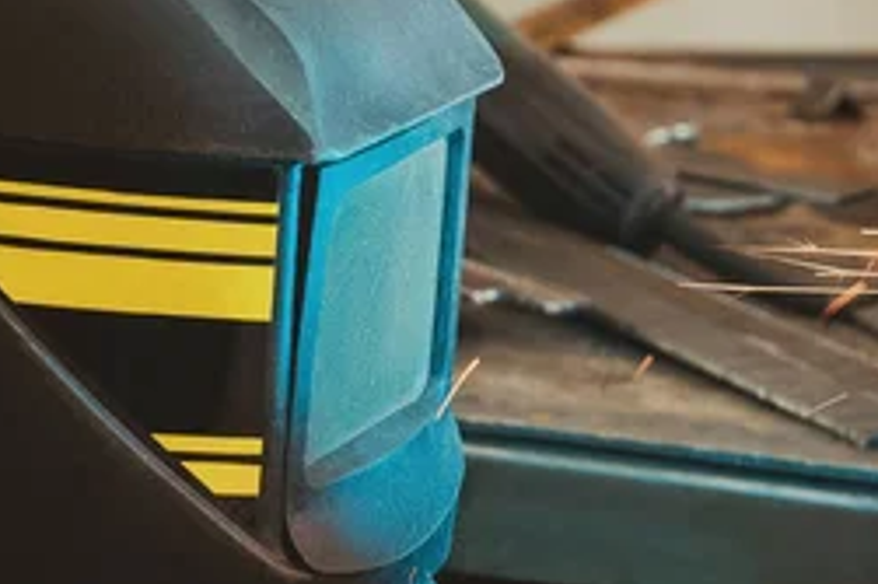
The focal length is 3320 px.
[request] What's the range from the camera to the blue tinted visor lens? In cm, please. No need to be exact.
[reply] 99cm.
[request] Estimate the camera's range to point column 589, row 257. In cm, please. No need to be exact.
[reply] 163cm.
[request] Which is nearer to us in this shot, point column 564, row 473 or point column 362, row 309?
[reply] Point column 362, row 309.
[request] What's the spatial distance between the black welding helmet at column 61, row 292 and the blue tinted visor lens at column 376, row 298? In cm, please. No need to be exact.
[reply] 10cm.
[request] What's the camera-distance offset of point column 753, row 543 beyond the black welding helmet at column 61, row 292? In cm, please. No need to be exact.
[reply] 40cm.
